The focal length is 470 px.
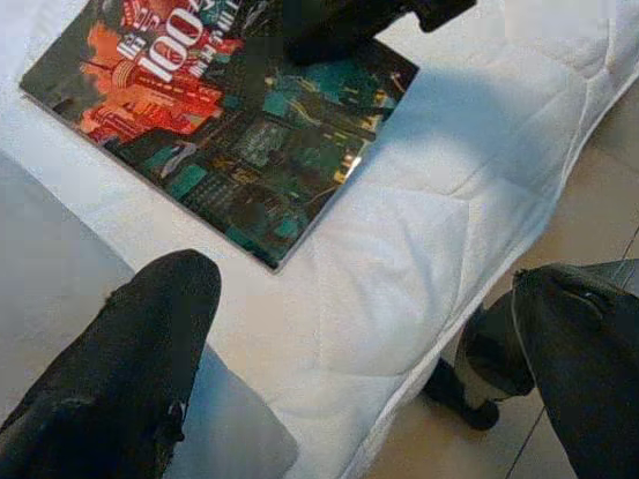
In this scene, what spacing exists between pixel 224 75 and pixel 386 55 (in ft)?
0.311

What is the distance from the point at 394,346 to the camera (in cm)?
28.0

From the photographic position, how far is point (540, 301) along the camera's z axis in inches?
3.62

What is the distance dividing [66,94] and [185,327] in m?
0.262

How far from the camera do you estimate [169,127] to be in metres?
0.278

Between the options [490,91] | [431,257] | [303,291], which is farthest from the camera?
[490,91]

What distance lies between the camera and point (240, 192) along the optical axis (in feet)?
0.887

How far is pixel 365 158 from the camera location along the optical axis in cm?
29.8

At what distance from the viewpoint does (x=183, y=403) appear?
0.083 metres

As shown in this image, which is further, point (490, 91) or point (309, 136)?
point (490, 91)

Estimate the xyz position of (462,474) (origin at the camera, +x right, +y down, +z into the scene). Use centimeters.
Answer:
(24.7, 40.6, 80.5)

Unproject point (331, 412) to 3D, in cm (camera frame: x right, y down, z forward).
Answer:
(0.6, 9.3, 25.3)

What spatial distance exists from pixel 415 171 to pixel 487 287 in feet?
0.340

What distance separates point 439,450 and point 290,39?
76.6 centimetres

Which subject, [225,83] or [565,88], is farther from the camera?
[565,88]

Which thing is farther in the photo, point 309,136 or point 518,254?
point 518,254

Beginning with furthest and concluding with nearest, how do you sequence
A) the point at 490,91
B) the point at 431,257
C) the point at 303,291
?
1. the point at 490,91
2. the point at 431,257
3. the point at 303,291

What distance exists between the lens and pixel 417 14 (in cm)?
23.2

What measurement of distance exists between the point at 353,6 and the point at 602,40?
0.311 metres

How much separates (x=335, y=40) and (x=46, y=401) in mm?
239

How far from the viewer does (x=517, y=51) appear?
14.35 inches

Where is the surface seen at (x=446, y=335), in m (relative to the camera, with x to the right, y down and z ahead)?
(0.083, 0.063, 0.307)

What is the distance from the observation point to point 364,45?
26.7 cm
